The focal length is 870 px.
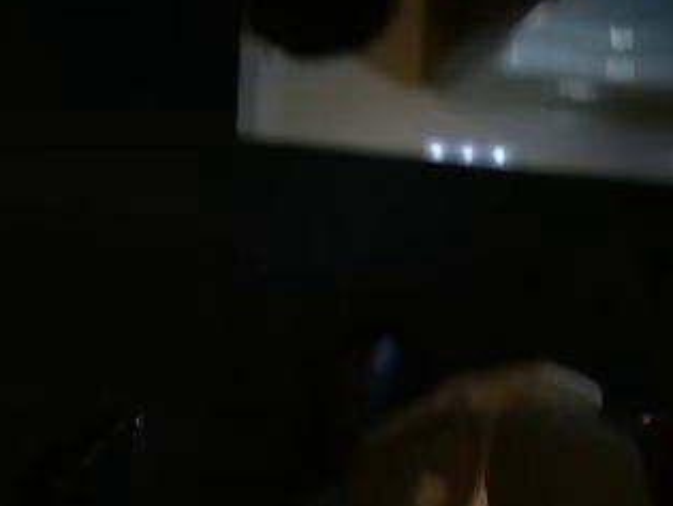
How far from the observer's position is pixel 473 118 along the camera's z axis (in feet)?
2.221

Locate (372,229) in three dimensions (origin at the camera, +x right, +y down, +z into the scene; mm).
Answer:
(28, -18, 668)

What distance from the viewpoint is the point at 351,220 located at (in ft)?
2.190

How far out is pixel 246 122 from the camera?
661 mm

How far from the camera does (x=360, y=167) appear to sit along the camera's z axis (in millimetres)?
669

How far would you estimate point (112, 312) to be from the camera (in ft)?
2.132

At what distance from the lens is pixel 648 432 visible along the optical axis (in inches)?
4.19

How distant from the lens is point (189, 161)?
2.165 ft

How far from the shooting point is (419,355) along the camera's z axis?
66.7 centimetres

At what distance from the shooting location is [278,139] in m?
0.663
